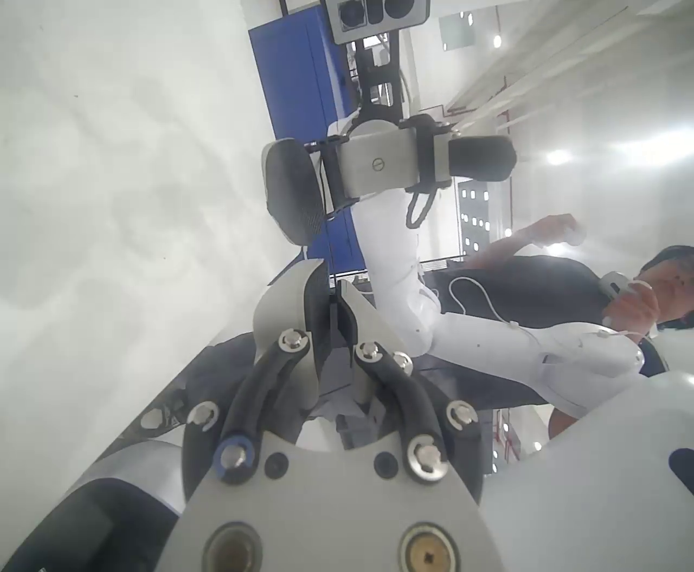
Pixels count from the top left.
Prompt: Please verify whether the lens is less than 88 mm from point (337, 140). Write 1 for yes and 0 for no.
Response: 0

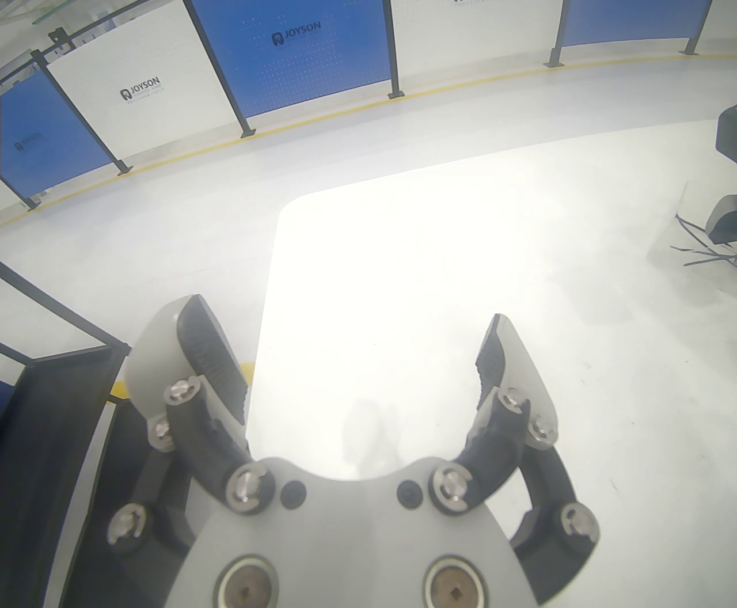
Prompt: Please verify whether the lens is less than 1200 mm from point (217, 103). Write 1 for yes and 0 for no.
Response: 0

